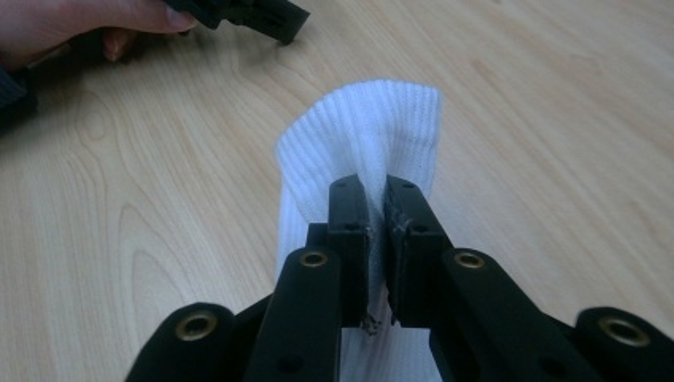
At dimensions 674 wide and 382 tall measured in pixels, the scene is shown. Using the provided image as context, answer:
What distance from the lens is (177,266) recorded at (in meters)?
0.168

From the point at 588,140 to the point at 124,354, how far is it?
25.7 centimetres

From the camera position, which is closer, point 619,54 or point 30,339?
point 30,339

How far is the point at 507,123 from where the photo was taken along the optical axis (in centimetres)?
19.8

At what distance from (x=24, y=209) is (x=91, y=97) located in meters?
0.079

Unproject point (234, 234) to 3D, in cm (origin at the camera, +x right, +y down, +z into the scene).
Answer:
(-5.2, 2.2, 17.5)

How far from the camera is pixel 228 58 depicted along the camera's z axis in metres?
0.232

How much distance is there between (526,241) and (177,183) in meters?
0.184

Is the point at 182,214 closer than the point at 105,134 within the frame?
Yes

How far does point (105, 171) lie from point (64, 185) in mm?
23

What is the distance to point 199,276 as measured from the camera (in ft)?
0.544

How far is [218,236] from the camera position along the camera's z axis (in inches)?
6.88

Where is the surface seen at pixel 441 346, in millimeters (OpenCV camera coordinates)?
(22, 33, 73)

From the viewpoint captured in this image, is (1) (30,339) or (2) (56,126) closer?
(1) (30,339)

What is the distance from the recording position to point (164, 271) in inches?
6.59

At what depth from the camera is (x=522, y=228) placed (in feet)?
0.557

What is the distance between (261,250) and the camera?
0.559 feet

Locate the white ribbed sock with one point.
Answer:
(361, 136)
